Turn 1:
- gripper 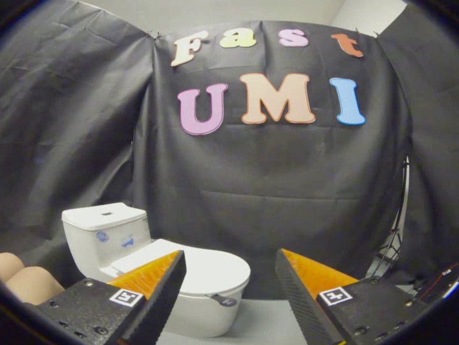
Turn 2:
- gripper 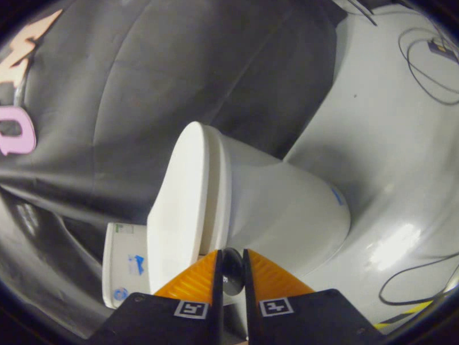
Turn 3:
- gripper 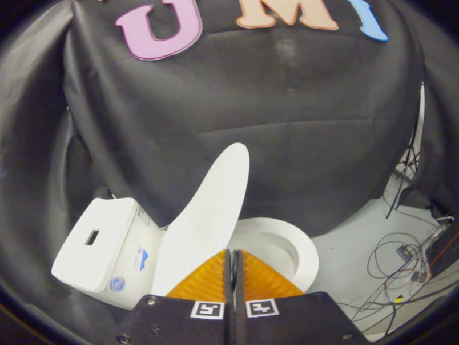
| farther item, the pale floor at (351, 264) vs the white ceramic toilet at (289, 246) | the pale floor |
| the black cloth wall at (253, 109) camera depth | 53.6 cm |
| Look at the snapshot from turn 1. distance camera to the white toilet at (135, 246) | 64.6 cm |
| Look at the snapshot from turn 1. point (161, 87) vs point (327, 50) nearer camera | point (327, 50) |
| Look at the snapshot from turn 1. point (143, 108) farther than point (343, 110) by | 22.7 cm |
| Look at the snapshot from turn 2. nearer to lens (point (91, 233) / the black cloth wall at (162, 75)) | the black cloth wall at (162, 75) |
